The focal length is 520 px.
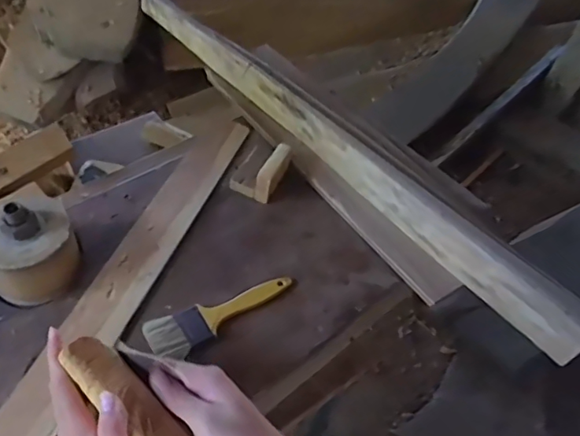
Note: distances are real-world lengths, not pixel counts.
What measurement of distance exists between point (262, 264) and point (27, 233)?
0.270 meters

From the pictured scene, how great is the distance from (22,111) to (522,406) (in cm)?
163.1

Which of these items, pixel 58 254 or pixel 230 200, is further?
pixel 230 200

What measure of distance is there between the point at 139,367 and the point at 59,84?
146.0 centimetres

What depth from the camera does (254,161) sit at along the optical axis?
0.733m

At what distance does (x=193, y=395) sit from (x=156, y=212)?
0.289m

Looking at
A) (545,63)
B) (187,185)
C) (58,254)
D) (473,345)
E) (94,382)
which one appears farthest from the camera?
(545,63)

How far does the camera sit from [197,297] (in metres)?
0.600

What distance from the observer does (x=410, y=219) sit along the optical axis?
676 millimetres

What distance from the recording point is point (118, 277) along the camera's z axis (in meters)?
0.590

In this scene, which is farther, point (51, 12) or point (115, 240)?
point (51, 12)

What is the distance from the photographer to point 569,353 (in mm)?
582

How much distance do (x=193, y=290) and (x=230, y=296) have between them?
45 mm

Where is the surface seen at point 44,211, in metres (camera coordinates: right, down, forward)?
(-0.273, -0.007, 0.554)

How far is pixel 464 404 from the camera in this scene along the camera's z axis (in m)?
1.375

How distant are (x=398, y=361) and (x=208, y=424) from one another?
109.1 cm

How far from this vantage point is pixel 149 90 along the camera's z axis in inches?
82.77

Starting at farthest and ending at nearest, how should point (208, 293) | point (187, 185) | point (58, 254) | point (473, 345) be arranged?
point (473, 345)
point (187, 185)
point (208, 293)
point (58, 254)

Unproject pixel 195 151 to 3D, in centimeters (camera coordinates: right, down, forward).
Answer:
(-13.7, -9.6, 73.8)

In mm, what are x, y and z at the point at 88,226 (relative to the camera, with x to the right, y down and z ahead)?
(-255, 10, 635)

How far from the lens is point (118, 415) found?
39.7 centimetres

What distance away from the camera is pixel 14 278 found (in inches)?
20.53

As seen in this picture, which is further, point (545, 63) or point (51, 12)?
point (545, 63)
